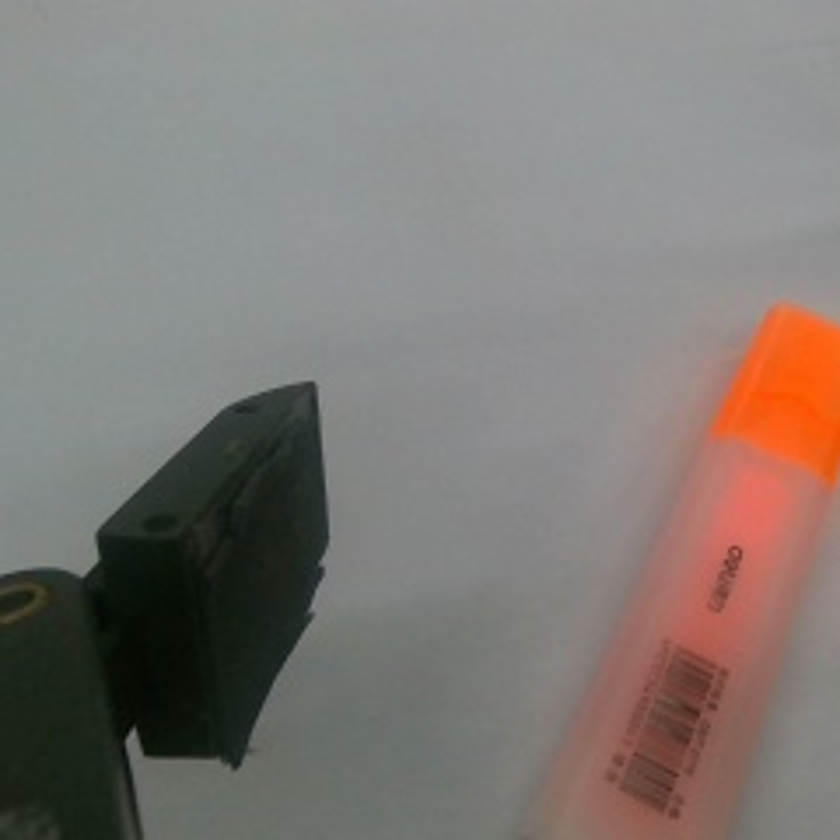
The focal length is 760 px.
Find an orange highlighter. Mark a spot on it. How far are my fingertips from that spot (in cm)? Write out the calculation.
Where the fingertips would meet: at (583, 463), depth: about 11.2 cm
Orange highlighter: at (652, 768), depth: about 10.4 cm
Ahead = object depth - fingertip depth = 10.4 - 11.2 = -0.8 cm
Right of the fingertips: about 0.9 cm
Down from the fingertips: about 4.1 cm
Total distance = sqrt(ahead^2 + right^2 + down^2) = sqrt((-0.8)^2 + 0.9^2 + 4.1^2) = 4.3 cm
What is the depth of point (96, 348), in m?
0.156
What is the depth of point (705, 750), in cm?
10.6
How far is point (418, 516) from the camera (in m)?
0.140
